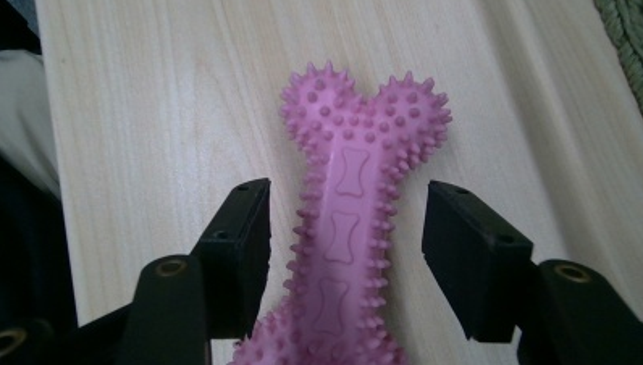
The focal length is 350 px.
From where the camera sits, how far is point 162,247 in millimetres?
139

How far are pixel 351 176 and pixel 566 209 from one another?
8.6 centimetres

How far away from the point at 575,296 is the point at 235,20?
0.506 ft

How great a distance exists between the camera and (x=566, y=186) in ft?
0.443

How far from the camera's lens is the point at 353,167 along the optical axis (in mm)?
113

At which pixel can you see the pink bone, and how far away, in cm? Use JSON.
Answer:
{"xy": [351, 228], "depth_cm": 10.9}

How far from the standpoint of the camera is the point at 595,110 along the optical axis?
0.139m

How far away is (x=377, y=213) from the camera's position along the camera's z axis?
11.2 centimetres

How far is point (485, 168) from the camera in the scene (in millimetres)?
138

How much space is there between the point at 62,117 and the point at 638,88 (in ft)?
0.773

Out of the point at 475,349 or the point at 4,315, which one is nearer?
the point at 475,349

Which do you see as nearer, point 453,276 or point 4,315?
point 453,276

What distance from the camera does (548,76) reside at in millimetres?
142

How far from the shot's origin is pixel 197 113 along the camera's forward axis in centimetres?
14.8

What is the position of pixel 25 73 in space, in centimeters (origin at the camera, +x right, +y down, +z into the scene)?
(-20.3, -7.5, 23.2)

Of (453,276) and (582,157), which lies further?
(582,157)

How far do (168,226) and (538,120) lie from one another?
15.4cm

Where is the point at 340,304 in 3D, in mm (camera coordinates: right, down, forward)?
(5, 36, 106)
